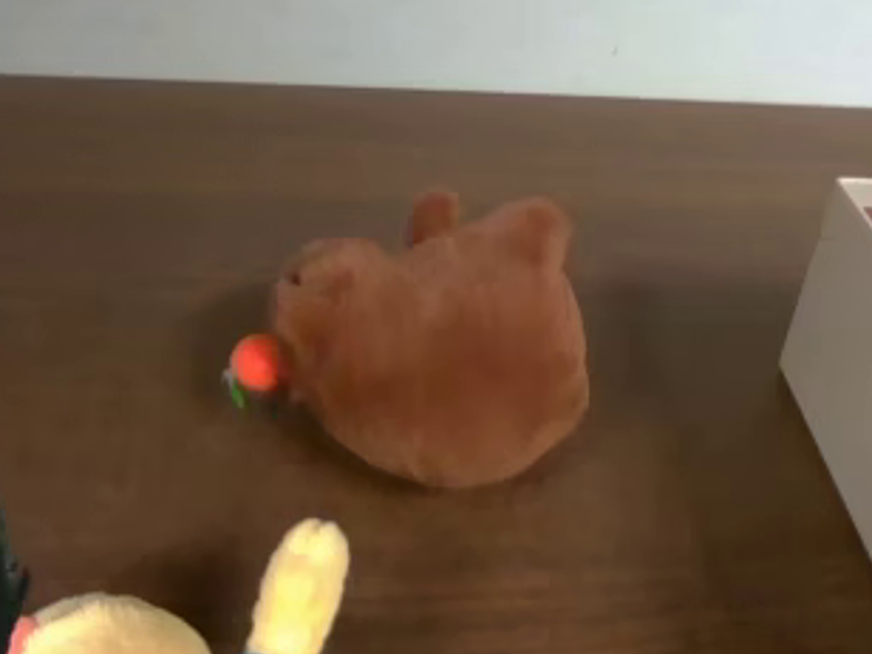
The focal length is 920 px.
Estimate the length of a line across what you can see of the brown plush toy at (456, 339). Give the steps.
Real size ≈ 12.3 cm
Edge pixels: (247, 339), (584, 339)
Size in pixels = 584 − 247 = 337 px
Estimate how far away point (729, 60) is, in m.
0.629
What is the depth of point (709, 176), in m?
0.541
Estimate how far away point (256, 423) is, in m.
0.345
